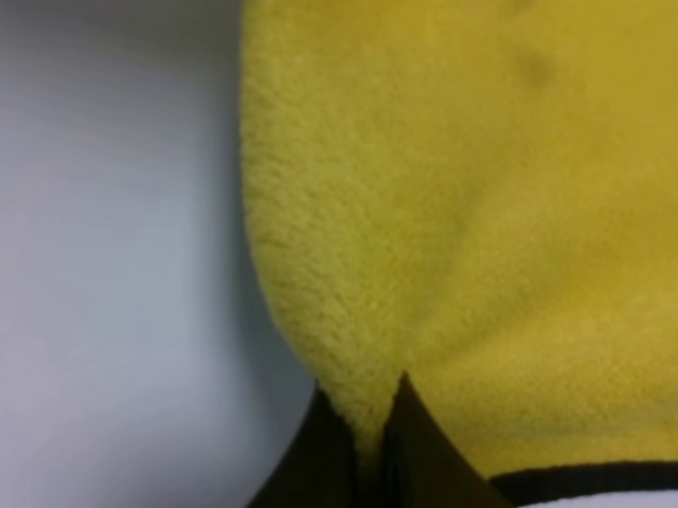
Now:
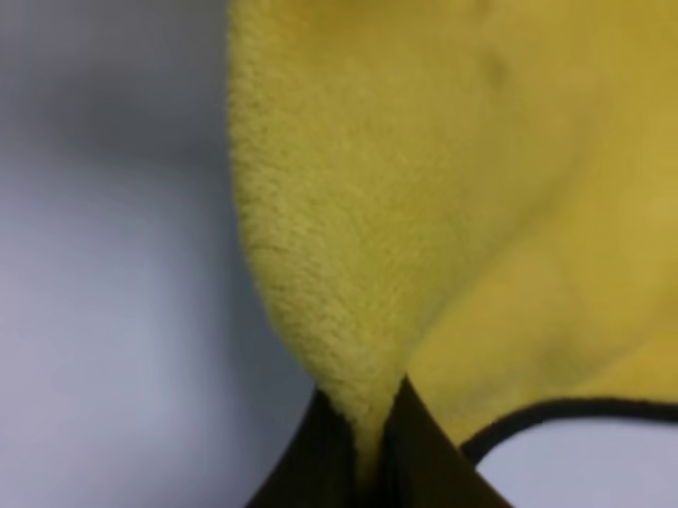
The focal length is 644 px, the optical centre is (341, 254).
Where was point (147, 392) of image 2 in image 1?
out of view
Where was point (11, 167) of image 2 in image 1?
out of view
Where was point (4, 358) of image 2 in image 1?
out of view
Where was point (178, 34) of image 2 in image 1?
out of view
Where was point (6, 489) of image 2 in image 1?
out of view
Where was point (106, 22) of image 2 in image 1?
out of view
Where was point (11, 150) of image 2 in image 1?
out of view
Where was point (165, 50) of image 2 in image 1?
out of view
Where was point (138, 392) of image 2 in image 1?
out of view
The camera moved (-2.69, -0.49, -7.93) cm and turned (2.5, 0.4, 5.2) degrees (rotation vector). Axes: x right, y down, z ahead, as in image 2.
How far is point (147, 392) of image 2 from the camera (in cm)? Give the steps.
Same point in image 1: out of view, so can't triangulate
Depth: about 22.3 cm
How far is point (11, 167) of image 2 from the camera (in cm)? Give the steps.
Same point in image 1: out of view, so can't triangulate
Depth: about 20.7 cm
